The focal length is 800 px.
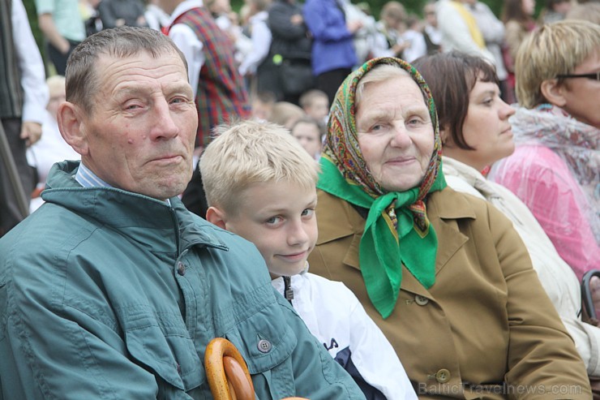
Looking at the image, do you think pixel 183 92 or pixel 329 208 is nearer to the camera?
pixel 183 92

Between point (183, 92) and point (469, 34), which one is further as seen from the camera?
point (469, 34)

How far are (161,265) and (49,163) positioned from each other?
478cm

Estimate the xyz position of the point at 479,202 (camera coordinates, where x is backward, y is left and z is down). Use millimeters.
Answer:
(-3312, -747, 10)

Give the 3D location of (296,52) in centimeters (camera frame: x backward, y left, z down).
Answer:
(-998, 5, -185)

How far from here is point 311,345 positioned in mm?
2334

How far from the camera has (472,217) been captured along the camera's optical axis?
10.5ft

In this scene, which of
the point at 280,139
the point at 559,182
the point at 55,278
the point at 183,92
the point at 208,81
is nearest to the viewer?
the point at 55,278

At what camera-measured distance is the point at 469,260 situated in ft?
10.4

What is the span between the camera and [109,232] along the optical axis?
203cm

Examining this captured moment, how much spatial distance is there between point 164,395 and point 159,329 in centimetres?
16

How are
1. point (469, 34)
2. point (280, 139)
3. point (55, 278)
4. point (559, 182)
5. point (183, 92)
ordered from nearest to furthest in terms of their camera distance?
point (55, 278) → point (183, 92) → point (280, 139) → point (559, 182) → point (469, 34)

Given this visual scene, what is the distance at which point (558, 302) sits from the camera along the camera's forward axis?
3506 millimetres

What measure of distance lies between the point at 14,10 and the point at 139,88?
331 centimetres

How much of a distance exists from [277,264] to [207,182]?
0.42 m

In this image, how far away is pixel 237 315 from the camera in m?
2.17

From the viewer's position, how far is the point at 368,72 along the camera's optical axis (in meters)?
3.30

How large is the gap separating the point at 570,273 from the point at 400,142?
3.73 feet

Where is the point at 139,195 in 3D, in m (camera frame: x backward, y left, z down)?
(-2.02, 0.41, -0.01)

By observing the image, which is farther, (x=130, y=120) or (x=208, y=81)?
(x=208, y=81)

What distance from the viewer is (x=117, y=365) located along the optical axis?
182 centimetres

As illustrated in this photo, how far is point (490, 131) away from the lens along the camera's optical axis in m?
3.90

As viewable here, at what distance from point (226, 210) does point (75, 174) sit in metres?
0.74
